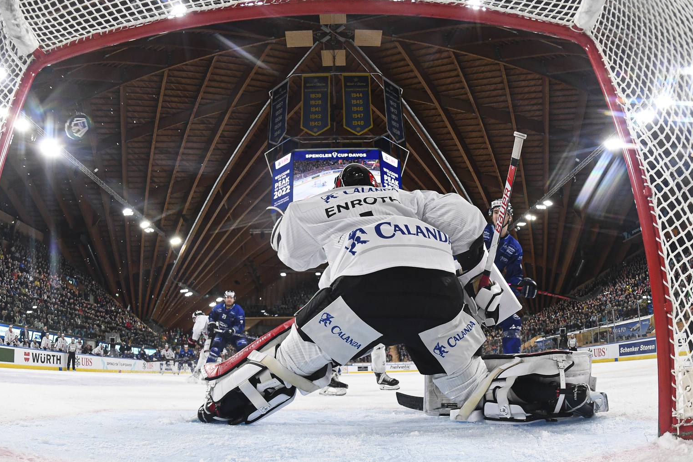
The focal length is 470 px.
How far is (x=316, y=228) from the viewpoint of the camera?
1940 millimetres

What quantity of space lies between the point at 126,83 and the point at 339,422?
40.3 ft

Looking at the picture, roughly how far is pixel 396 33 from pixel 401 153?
9.83ft

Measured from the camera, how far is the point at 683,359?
5.01 feet

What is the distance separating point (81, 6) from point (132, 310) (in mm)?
27695

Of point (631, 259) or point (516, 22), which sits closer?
point (516, 22)

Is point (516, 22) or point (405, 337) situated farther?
point (516, 22)

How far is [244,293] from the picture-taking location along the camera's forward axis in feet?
118

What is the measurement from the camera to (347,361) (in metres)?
1.83

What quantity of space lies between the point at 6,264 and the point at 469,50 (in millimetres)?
15451

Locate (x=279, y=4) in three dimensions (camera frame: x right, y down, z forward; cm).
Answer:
(-31, -106, 219)

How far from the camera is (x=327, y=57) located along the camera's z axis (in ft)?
40.7

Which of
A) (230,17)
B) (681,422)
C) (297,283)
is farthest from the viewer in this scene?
(297,283)

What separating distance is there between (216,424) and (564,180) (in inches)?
607

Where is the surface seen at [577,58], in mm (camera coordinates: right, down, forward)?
(5516, -4122, 11207)

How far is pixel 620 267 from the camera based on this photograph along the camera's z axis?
19.6 meters

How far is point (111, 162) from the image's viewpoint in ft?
52.2

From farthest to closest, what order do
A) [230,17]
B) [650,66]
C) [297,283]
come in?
[297,283]
[230,17]
[650,66]

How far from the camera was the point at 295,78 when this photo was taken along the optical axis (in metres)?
14.4

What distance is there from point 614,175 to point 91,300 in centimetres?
2222

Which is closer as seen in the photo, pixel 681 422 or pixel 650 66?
pixel 681 422

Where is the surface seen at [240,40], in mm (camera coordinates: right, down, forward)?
(-2668, -4823, 11851)

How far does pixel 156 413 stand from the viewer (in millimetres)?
2624
